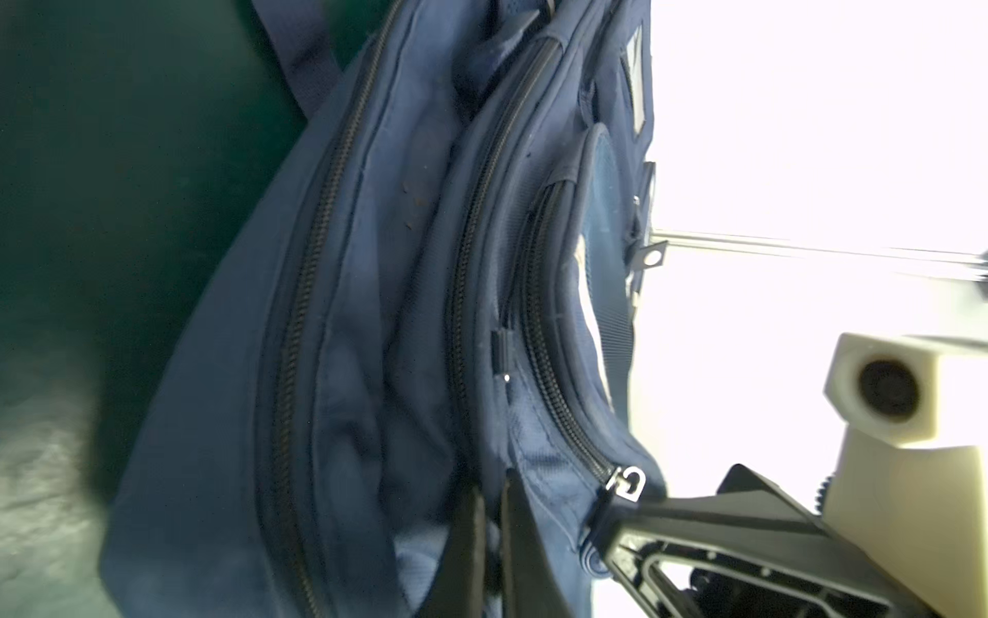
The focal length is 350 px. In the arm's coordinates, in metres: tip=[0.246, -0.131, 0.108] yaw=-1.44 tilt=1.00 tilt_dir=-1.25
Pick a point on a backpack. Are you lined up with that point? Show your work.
Backpack: at (286, 496)
Where the gripper would land if lowered vertically: (307, 392)
Offset right in the image ≈ -0.040 m
Offset up in the image ≈ 0.018 m, after correcting for the viewing angle (in raw pixels, the point is below the landing spot)
Image right, in the arm's axes = (cos(yaw), sin(yaw)) = (cos(-1.44), sin(-1.44)) = (0.130, -0.991)
Image up, in the arm's axes = (-sin(yaw), cos(yaw)) = (0.991, 0.130)
Move = offset right * image right + offset up * image up = -0.040 * (0.130, -0.991) + 0.018 * (0.991, 0.130) = (0.013, 0.042) m
Goal = tip + move = (0.246, -0.131) + (0.013, 0.042) = (0.259, -0.089) m
Length of the move = sqrt(0.013^2 + 0.042^2) = 0.044 m
Lined up (within 0.02 m)? 0.044 >= 0.02, so no
